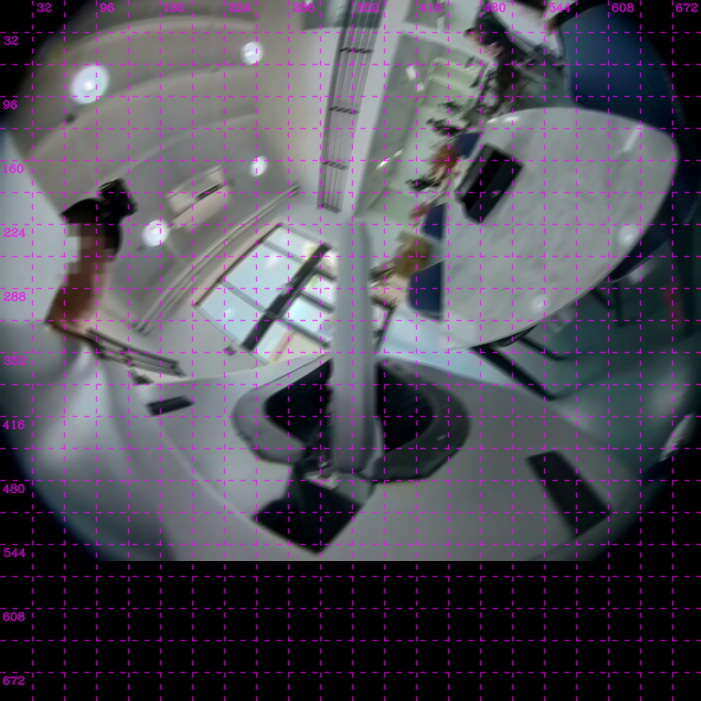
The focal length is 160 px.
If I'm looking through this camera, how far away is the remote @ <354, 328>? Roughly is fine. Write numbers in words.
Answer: Eight centimetres
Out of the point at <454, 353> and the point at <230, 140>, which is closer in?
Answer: The point at <454, 353>
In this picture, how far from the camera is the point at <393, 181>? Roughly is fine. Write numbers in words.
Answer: Five hundred eighty-six centimetres
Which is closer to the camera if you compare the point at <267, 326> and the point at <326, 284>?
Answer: The point at <267, 326>
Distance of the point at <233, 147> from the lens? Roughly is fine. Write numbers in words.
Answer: Three hundred two centimetres
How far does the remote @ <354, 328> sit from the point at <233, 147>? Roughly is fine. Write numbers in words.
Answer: Five hundred thirty centimetres
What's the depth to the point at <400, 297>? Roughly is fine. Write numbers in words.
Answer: Three hundred seventy-six centimetres
